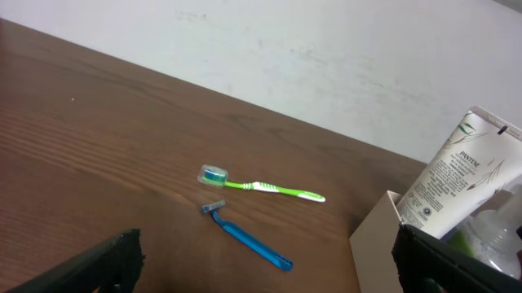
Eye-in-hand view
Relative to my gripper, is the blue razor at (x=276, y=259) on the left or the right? Right.
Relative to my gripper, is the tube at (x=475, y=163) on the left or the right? Right.
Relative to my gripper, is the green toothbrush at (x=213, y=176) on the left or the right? Left.
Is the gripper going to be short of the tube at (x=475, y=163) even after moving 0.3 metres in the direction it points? No.
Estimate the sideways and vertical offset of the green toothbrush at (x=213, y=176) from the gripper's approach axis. Move the gripper 0.064 metres left and 0.111 metres down.
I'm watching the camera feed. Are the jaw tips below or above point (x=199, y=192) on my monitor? In the frame, the jaw tips are below point (x=199, y=192).
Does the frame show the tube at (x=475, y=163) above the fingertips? Yes.
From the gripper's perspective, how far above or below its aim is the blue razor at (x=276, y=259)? Target offset 0.158 metres down.
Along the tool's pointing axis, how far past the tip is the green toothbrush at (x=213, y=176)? 0.218 metres more.
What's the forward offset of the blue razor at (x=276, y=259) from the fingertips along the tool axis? Still 0.128 metres.
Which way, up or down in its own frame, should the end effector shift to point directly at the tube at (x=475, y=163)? For pointing at the tube at (x=475, y=163), the required vertical shift in the gripper's frame is down.
